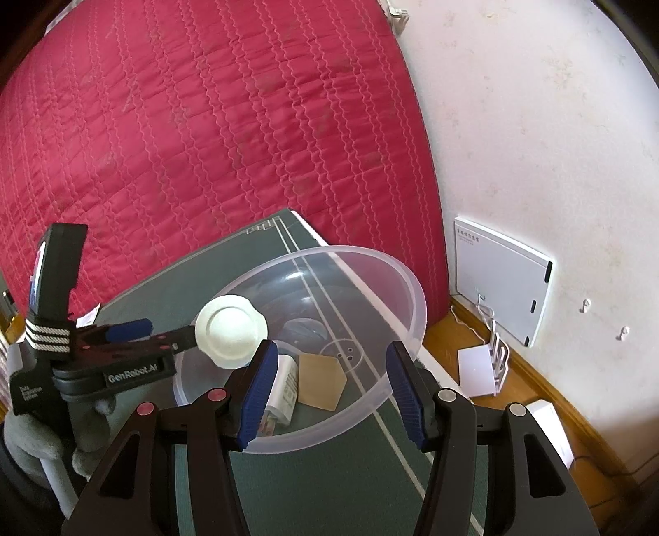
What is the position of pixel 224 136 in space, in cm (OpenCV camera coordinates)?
(-26.7, -35.9, 52.8)

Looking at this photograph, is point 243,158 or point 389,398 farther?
point 243,158

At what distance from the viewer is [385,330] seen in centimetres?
20.8

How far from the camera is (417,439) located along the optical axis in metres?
0.07

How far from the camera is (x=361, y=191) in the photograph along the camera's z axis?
700mm

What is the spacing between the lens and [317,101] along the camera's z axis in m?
0.56

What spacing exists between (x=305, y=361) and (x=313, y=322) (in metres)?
0.07

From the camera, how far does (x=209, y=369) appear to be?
0.690ft

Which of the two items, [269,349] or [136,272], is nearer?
[269,349]

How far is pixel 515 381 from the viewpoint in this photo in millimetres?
694

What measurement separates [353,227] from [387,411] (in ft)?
2.08

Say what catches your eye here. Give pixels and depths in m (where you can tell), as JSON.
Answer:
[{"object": "white lid", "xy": [231, 330], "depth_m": 0.200}, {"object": "clear plastic bowl", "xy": [396, 289]}, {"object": "white wall panel", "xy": [503, 280], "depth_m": 0.665}]

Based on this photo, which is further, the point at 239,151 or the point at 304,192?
the point at 304,192

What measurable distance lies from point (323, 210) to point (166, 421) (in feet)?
2.20

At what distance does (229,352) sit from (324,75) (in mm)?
699

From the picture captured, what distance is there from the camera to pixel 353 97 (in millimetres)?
575

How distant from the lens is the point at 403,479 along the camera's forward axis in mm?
106

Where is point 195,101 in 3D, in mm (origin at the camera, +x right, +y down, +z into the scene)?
(-345, -452, 460)
